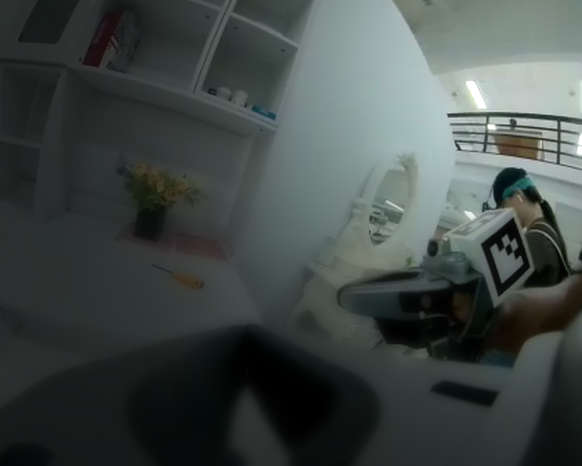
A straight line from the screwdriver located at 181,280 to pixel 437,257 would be 556 mm long.
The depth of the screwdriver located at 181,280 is 512 mm.
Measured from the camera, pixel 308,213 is 1134 mm away.
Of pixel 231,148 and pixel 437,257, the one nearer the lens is pixel 437,257.
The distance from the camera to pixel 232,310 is 503 mm.
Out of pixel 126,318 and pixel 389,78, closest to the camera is pixel 126,318.
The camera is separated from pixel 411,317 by 182 mm.
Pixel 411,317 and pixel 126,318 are 451 mm apart.
